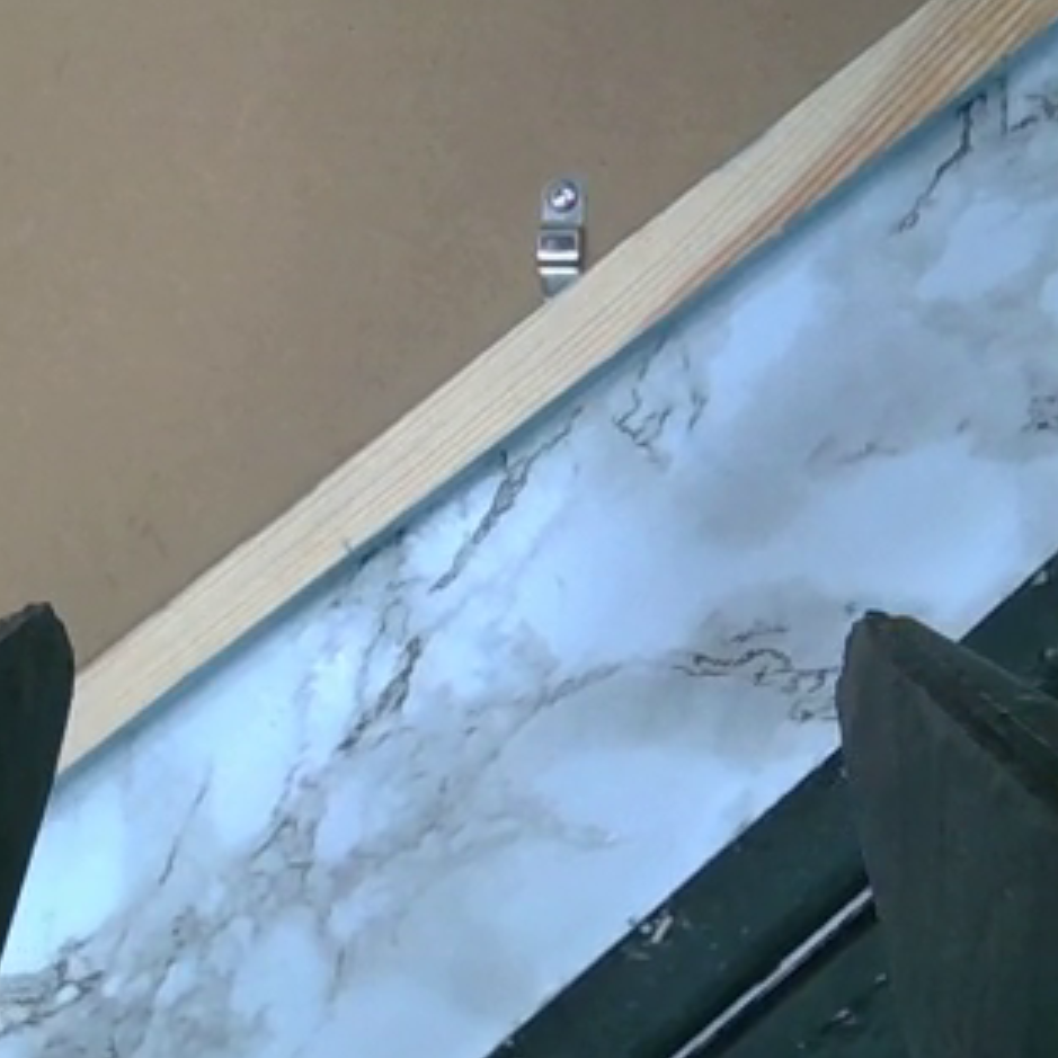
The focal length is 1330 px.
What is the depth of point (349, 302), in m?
0.261
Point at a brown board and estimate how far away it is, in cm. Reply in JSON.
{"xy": [8, 96], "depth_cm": 28.0}
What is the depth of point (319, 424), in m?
0.263
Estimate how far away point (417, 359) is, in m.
0.257
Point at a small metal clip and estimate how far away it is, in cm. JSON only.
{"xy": [562, 207], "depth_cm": 24.7}
